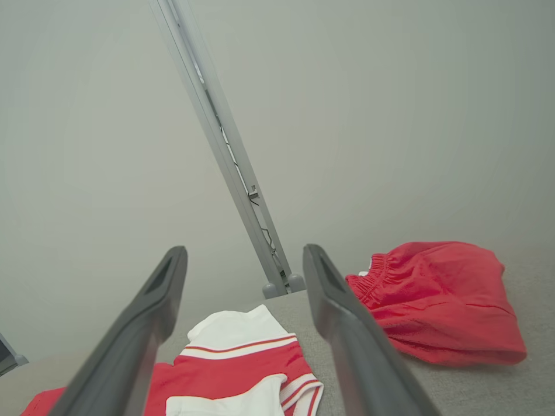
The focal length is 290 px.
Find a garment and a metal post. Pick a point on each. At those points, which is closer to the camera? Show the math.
Garment: at (430, 289), depth ≈ 25.9 cm
Metal post: at (186, 44), depth ≈ 60.7 cm
Comparison: 25.9 < 60.7
Closer: garment
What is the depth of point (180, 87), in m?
0.639
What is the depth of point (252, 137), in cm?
66.3
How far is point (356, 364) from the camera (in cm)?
6.6
